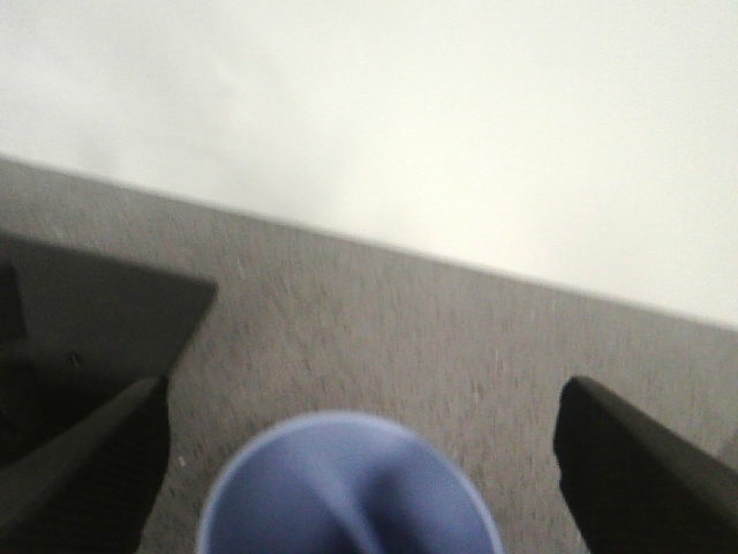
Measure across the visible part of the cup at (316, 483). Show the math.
Real size ≈ 8.3 cm
Endpoints: (215, 483), (471, 483)
Apparent size = 471 - 215 = 256 px
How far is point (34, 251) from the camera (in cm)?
38.4
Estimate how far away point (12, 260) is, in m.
0.372
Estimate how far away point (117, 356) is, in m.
0.327
